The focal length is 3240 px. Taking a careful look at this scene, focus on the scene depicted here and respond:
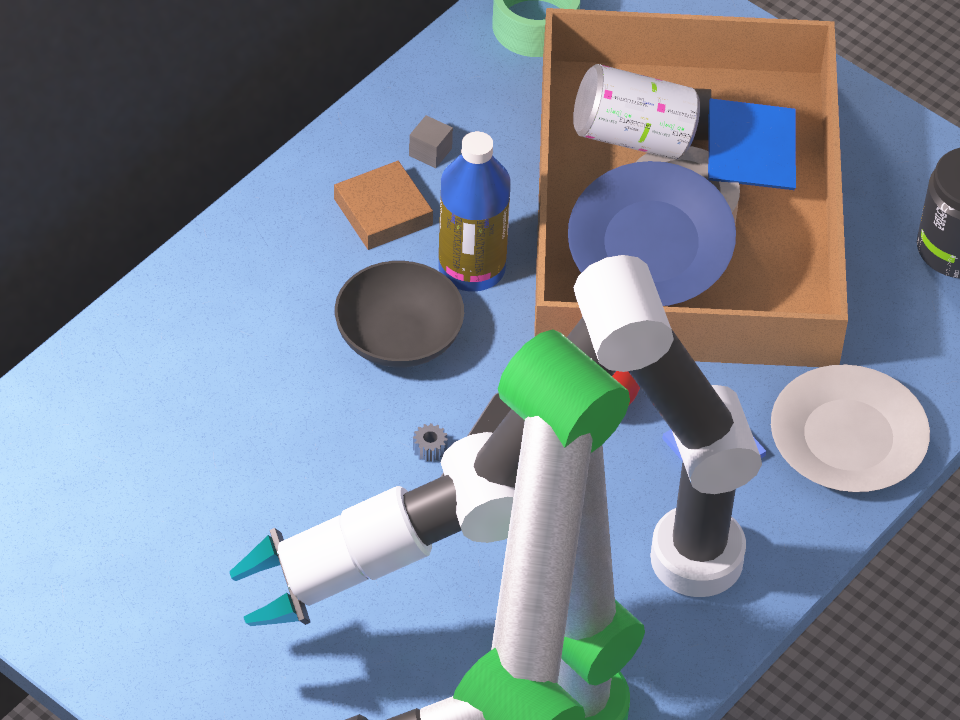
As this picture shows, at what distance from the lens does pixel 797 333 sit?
3145 mm

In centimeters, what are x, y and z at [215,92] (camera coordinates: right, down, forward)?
(-27.3, -27.6, 334.6)

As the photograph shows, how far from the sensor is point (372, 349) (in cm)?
317.6

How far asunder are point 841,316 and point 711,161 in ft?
0.78

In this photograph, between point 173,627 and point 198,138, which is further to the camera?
point 198,138

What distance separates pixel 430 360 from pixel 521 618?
2.377 ft

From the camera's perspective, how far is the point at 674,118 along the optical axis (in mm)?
3221

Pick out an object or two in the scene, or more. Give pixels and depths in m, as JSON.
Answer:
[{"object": "block", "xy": [430, 141], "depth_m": 3.310}, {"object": "can", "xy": [636, 111], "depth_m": 3.211}]

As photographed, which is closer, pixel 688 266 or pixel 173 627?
pixel 173 627

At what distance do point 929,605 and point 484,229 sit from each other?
98.5 cm

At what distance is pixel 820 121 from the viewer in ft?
11.10

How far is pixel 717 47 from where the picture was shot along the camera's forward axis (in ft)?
11.16

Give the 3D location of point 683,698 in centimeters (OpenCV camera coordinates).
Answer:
(18.5, 30.7, 294.3)

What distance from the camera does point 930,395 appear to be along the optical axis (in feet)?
10.39

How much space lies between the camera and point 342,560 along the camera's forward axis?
2.85 meters

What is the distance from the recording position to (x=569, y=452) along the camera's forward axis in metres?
2.47

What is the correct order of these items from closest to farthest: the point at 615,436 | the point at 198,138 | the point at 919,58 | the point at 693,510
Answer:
the point at 693,510, the point at 615,436, the point at 198,138, the point at 919,58

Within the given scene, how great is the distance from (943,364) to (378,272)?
56.4 cm
